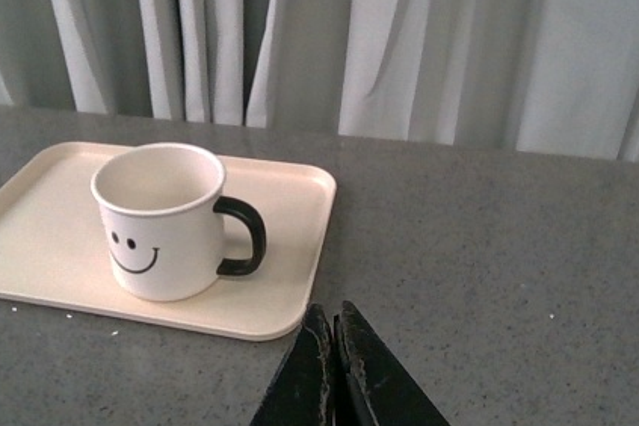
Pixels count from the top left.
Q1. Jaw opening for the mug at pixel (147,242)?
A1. It measures about 9.6 cm.

